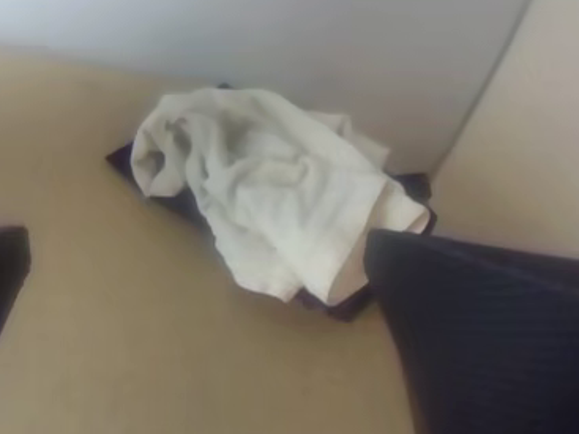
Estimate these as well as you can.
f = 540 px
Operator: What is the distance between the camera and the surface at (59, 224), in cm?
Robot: Estimated at 44.5 cm.
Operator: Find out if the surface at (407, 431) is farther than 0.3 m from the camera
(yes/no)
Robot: yes
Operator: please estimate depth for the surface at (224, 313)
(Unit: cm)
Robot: Estimated at 45.0 cm.
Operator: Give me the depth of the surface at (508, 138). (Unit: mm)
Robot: Its depth is about 810 mm.
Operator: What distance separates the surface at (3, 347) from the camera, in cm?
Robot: 35.6 cm.
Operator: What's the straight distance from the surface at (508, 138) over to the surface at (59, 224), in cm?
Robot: About 67.2 cm.
